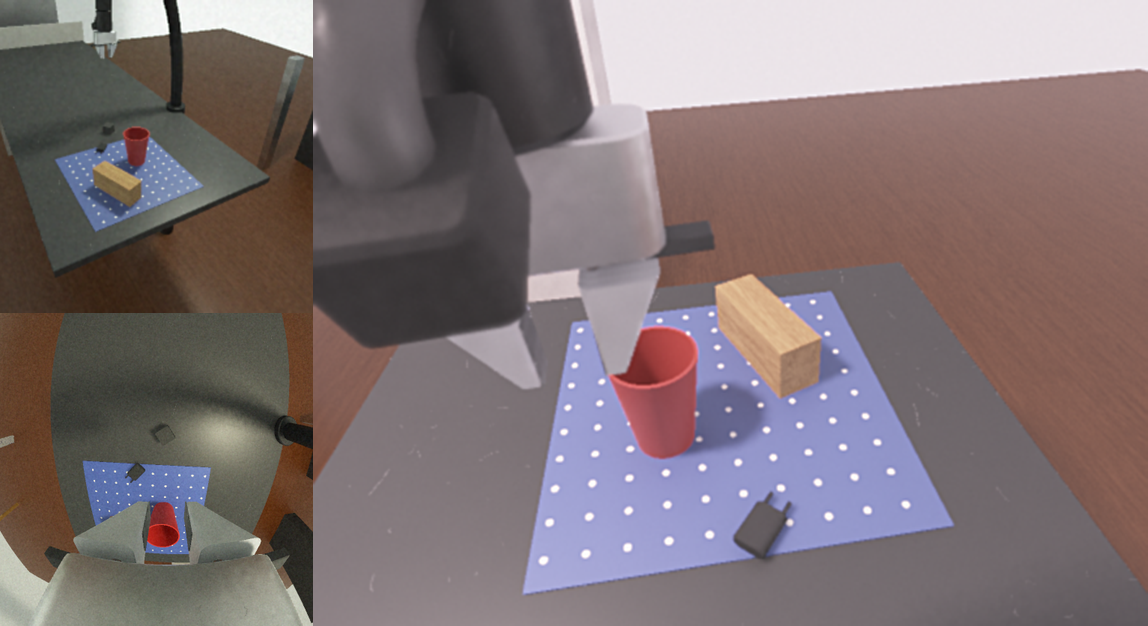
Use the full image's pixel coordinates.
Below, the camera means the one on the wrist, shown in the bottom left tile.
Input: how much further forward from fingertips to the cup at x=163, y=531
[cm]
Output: 23.8 cm.
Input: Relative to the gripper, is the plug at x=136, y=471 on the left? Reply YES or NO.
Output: YES.
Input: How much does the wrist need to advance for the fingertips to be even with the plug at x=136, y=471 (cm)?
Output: 28.4 cm.
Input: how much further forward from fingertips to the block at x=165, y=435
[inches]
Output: 10.4 in.
